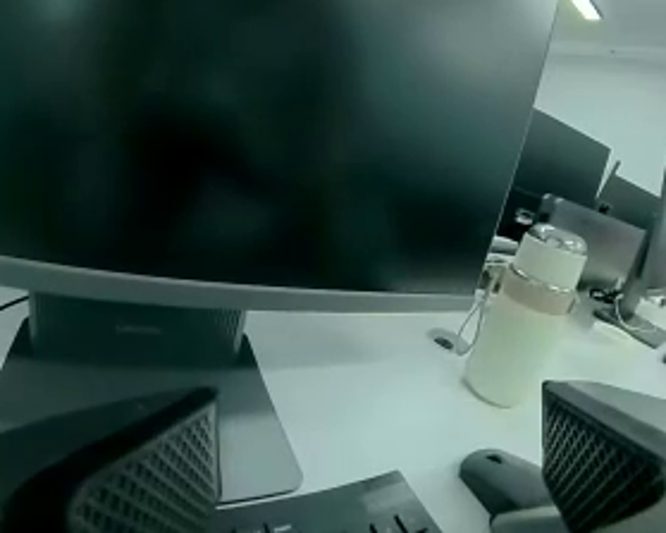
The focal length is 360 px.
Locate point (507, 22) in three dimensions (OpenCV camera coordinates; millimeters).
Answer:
(132, -191, 221)

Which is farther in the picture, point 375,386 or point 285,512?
point 375,386

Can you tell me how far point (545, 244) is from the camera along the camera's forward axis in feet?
1.076

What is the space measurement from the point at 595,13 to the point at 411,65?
360.1cm

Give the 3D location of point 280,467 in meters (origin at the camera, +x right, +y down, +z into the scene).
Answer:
(-0.040, 0.141, 0.247)

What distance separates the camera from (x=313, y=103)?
195 millimetres

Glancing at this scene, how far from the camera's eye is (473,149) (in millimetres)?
256

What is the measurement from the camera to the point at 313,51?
0.182 metres

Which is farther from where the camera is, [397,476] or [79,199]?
[397,476]

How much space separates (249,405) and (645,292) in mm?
722

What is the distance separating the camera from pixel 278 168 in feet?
0.665

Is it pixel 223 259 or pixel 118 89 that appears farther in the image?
pixel 223 259

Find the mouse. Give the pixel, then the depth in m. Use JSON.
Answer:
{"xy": [507, 481], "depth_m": 0.247}

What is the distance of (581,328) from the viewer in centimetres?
67.2

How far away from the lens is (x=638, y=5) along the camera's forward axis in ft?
7.429

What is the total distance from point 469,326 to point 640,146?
3754 mm

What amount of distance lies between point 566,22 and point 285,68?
4898mm

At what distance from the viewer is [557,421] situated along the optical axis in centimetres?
7.8
